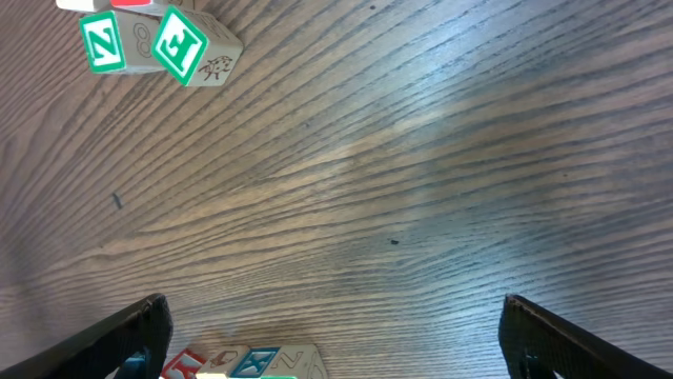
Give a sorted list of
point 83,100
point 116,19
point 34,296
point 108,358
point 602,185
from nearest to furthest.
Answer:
point 108,358, point 602,185, point 116,19, point 83,100, point 34,296

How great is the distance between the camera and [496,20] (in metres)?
0.146

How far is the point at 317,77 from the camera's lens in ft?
0.599

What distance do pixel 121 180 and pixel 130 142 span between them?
0.035m

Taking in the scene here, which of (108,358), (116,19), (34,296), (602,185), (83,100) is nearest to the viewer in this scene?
(108,358)

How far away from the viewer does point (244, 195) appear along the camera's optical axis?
0.731 ft

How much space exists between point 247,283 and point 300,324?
4.7 cm

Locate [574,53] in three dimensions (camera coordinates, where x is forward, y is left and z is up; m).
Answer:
(0.139, -0.100, 0.056)

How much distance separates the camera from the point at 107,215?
281mm

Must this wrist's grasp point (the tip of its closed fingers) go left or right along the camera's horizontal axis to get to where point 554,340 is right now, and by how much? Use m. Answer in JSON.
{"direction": "right", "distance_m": 0.047}

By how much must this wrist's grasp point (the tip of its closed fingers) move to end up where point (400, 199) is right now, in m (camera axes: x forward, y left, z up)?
(0.090, -0.036, 0.029)

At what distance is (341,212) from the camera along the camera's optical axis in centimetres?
20.0

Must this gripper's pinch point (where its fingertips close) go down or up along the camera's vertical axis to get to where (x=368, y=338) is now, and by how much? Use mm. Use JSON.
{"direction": "down", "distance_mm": 62}

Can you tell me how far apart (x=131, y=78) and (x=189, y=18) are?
0.293 ft

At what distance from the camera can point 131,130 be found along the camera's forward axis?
0.244 m

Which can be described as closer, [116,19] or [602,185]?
[602,185]

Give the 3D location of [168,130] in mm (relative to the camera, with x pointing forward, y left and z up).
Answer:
(231, 112, 39)

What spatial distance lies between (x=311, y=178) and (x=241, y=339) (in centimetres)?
15.0

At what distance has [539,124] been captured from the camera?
0.495ft

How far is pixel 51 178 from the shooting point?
0.296 m

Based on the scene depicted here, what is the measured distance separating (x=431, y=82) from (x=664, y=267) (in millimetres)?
131

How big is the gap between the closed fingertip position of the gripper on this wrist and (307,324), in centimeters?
15.3

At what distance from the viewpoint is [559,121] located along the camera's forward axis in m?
0.148

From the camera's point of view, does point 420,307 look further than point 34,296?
No

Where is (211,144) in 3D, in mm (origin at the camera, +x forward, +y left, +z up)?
(221, 79, 28)

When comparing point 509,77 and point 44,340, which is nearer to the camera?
point 509,77

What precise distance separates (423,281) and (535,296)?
5.6cm
